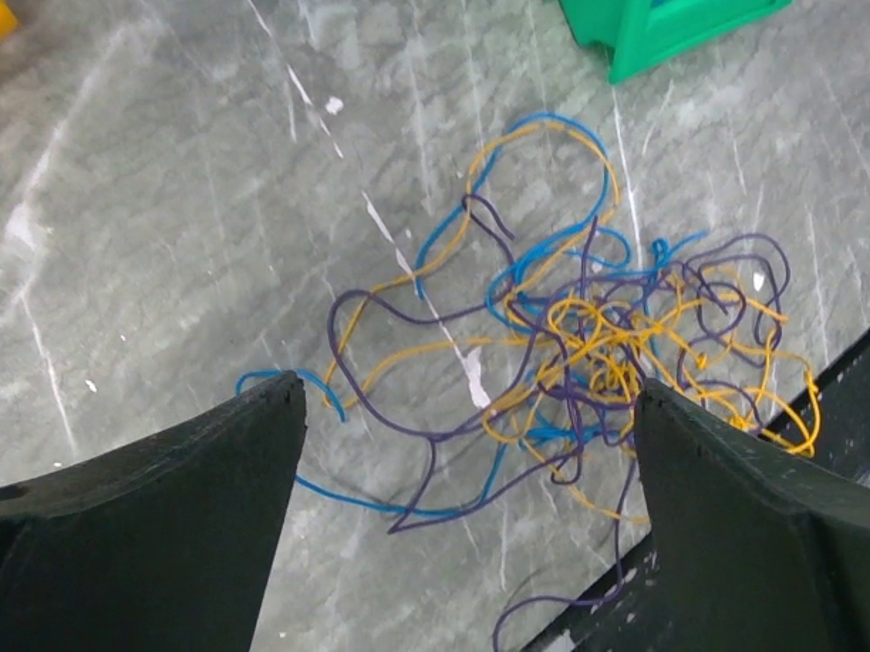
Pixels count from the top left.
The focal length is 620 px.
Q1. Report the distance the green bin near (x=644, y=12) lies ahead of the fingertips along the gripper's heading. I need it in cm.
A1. 17.6

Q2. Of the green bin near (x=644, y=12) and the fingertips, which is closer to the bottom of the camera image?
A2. the fingertips

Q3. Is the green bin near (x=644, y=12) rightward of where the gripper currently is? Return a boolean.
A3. true

